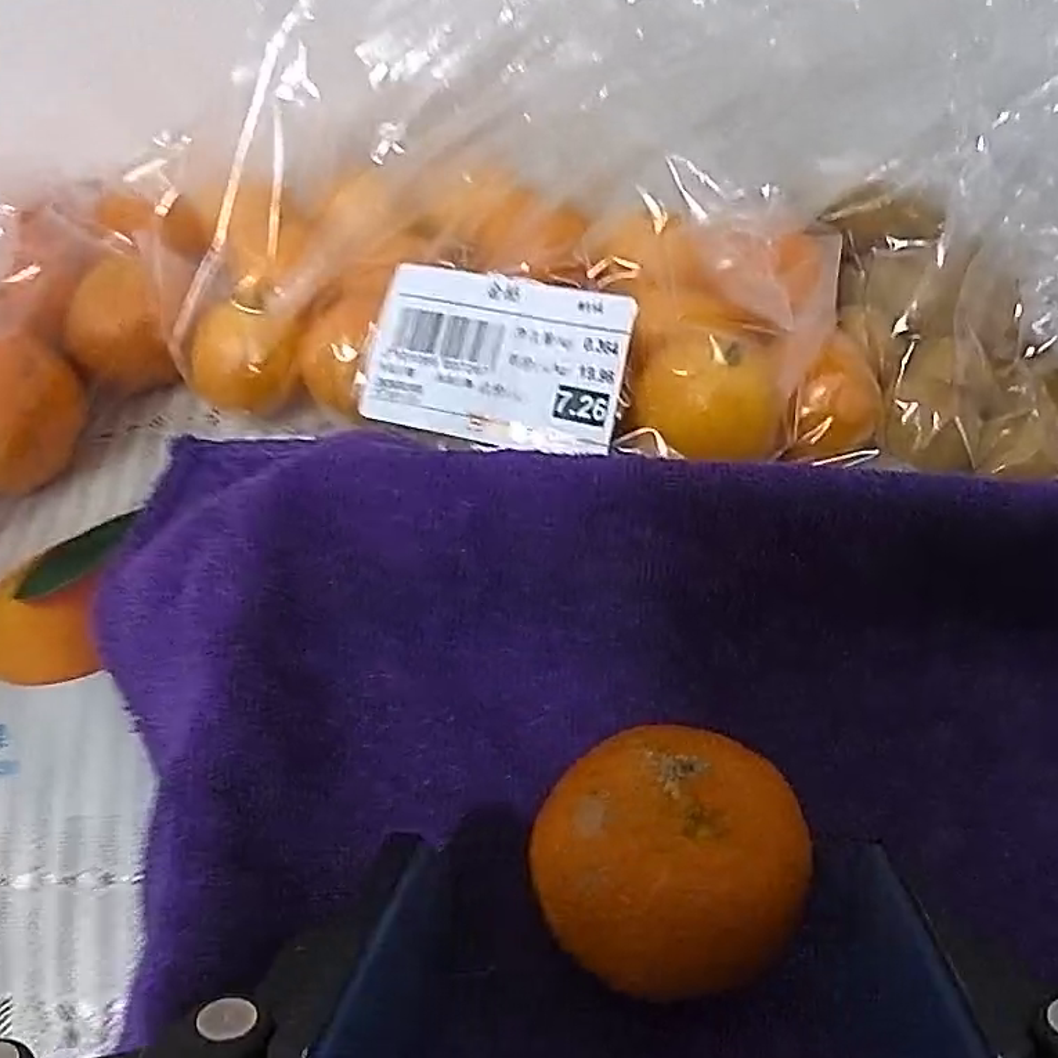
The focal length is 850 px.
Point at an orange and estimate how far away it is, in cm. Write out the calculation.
Position in the image: (668, 849)
Edges: (541, 905), (804, 818)
Span in the image = sqrt((804 - 541)^2 + (905 - 818)^2) = 277 px
Actual span ≈ 4.0 cm
Distance from the camera = focal length * actual span / span in the image = 850 * 4.0 / 277 = 12.3 cm
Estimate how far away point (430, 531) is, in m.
0.137
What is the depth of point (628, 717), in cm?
14.7
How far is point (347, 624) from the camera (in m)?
0.132
